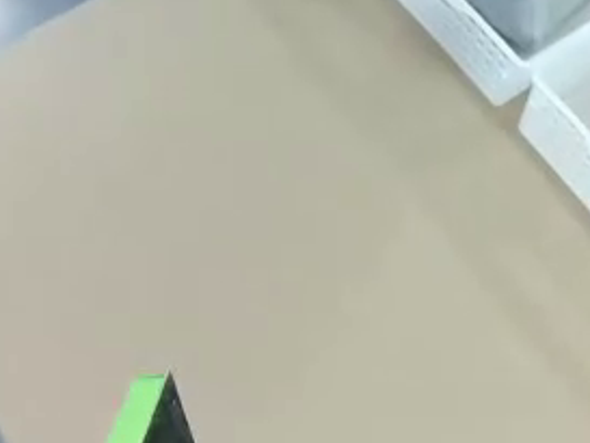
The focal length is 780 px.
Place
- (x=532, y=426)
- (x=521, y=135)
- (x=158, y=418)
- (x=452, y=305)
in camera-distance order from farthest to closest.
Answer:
(x=521, y=135) > (x=452, y=305) > (x=532, y=426) > (x=158, y=418)

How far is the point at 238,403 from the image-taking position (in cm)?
48.9

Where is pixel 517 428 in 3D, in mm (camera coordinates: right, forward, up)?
(144, 489, -138)

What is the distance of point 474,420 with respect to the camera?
49.1cm

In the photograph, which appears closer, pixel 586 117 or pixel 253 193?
pixel 253 193

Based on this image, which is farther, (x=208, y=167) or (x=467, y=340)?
(x=208, y=167)

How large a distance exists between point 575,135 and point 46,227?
369mm

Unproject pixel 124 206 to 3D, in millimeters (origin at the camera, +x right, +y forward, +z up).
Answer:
(-119, 537, 9)

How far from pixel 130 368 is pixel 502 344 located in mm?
245

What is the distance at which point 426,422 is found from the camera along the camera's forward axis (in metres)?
0.489

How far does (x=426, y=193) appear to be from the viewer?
553 mm

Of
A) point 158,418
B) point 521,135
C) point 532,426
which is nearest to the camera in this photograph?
point 158,418

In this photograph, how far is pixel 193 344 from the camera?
502 millimetres

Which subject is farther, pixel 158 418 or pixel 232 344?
pixel 232 344

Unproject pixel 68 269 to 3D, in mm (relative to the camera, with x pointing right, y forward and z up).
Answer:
(-154, 517, -34)

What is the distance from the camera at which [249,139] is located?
0.564 m

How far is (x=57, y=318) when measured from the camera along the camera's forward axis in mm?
503

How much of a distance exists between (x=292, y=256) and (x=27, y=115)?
225mm

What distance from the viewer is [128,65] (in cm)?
58.2

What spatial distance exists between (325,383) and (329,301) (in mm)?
56

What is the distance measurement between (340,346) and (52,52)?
0.313 metres

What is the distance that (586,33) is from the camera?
0.526m

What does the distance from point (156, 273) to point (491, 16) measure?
12.81 inches
